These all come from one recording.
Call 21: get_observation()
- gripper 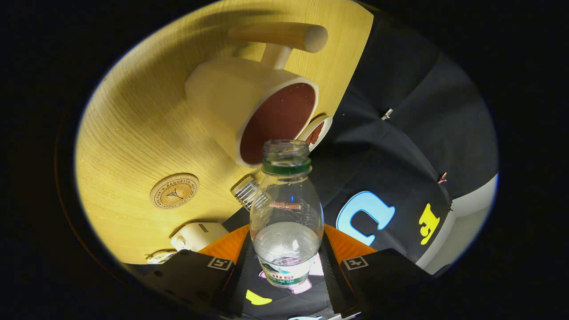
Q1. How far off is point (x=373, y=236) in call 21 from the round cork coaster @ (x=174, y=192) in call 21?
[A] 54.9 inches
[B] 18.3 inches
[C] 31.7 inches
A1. C

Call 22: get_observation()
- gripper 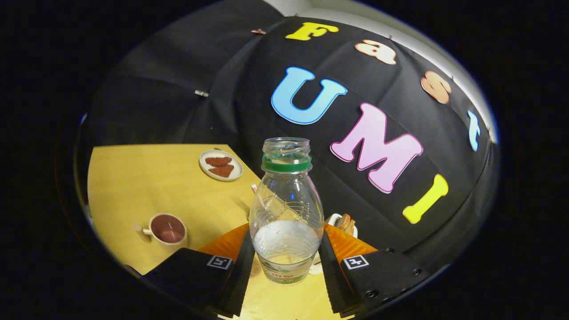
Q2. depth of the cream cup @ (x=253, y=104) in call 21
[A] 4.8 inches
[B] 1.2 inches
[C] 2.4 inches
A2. C

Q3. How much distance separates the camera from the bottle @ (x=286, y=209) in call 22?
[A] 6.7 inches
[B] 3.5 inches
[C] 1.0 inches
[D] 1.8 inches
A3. B

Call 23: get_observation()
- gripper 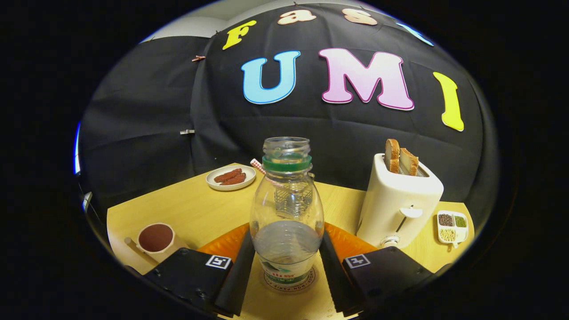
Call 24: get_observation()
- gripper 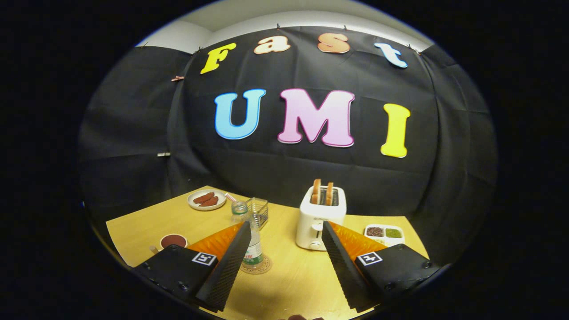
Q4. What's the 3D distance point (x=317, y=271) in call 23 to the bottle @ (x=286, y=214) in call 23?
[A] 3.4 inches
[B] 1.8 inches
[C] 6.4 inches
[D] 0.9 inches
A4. C

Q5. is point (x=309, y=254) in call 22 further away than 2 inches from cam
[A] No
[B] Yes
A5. B

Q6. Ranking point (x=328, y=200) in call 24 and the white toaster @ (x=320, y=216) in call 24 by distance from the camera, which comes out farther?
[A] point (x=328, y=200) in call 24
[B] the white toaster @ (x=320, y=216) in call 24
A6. A

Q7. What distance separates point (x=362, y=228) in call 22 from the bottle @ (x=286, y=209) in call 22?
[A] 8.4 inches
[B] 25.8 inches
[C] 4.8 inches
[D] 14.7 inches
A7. B

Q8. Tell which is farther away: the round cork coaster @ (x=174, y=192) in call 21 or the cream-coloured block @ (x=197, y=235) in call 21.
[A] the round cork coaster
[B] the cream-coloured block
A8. B

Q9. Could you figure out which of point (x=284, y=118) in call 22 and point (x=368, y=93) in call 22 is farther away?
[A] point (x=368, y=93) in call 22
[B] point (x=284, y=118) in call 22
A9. B

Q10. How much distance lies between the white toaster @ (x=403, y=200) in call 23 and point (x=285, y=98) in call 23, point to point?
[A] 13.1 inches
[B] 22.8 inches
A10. B

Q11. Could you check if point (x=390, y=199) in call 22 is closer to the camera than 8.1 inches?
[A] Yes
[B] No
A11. B

